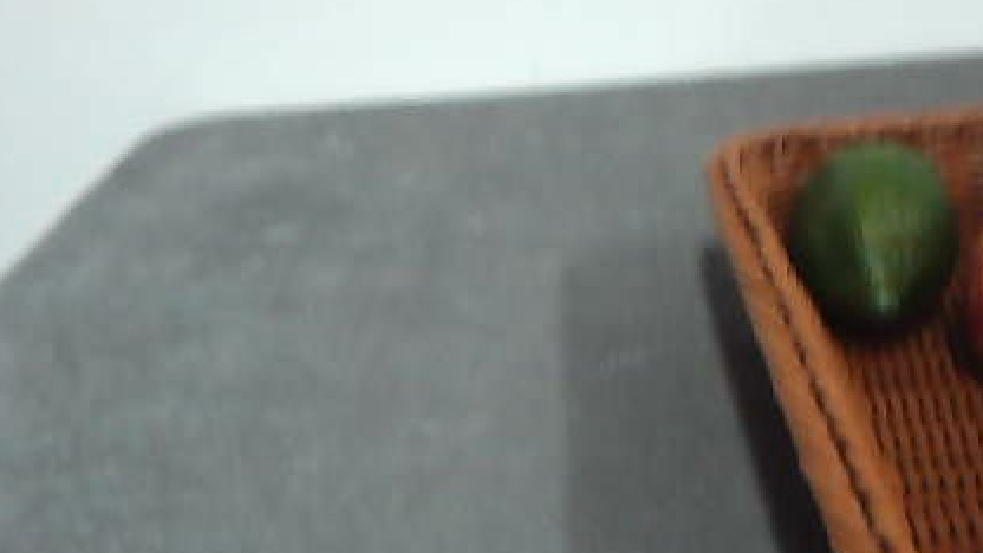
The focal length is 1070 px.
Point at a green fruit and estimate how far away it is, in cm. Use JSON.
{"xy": [877, 235], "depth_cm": 35.1}
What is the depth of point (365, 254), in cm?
50.6
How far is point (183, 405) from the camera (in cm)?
40.3
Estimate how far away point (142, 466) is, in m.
0.37
